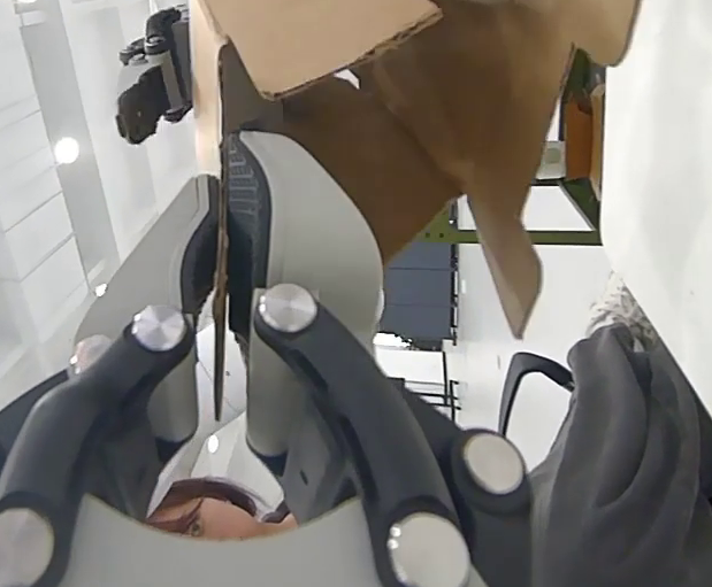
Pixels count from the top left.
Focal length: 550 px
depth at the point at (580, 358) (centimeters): 66.5
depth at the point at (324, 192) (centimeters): 10.7
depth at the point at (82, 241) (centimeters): 429.9
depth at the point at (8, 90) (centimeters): 328.4
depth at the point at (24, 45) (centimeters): 345.7
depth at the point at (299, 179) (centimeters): 10.6
